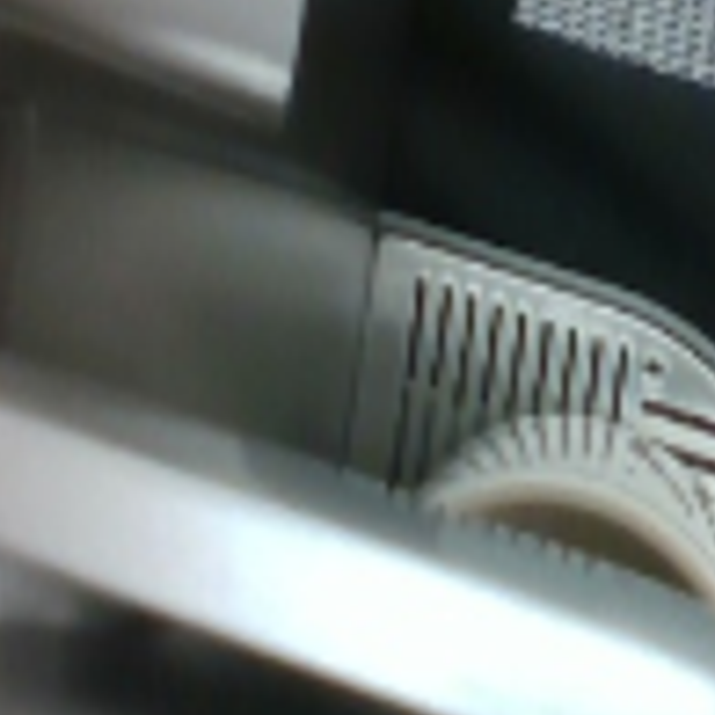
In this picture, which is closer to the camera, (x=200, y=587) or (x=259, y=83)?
(x=200, y=587)

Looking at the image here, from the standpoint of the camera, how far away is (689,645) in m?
0.121

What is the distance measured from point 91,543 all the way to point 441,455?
267 mm

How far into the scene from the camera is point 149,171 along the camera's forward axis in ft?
0.725

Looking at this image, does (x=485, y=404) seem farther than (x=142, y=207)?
Yes

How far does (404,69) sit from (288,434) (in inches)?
3.91

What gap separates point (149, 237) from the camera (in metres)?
0.224

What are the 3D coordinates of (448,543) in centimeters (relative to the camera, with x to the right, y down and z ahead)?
(0.7, 0.9, 12.9)

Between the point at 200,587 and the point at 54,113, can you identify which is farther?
the point at 54,113

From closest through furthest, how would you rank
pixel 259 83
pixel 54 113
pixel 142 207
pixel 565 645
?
pixel 565 645 → pixel 54 113 → pixel 142 207 → pixel 259 83

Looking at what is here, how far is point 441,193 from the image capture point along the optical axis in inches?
16.13

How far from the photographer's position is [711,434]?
1.254 ft

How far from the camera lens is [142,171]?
218 millimetres

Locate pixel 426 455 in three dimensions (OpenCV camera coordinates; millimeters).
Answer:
(15, 14, 395)

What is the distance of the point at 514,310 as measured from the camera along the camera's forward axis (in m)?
0.390

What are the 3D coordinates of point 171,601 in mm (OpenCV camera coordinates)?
(-13, 11, 128)

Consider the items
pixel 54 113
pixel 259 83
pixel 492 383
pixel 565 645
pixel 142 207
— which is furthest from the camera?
pixel 492 383

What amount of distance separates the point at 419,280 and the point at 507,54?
1.74 inches

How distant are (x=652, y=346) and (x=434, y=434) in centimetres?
5.0

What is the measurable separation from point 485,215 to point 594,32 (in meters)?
0.038

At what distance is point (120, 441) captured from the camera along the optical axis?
0.432 ft

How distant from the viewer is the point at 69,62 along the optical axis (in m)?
0.185
